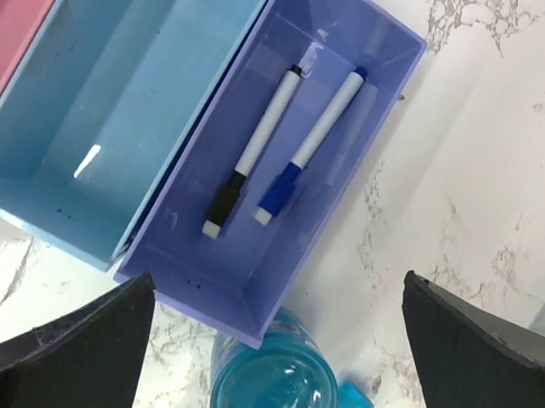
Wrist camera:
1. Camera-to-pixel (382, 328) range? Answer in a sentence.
It's 11.4 in away.
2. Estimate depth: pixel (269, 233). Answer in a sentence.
Pixel (269, 233) sits about 10.9 in away.
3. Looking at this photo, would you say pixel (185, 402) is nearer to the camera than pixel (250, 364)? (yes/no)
no
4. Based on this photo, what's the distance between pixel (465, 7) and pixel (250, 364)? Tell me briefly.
10.1 in
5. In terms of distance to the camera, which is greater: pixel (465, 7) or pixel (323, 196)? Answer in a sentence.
Pixel (465, 7) sits farther back.
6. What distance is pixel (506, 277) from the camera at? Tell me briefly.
Approximately 11.7 in.
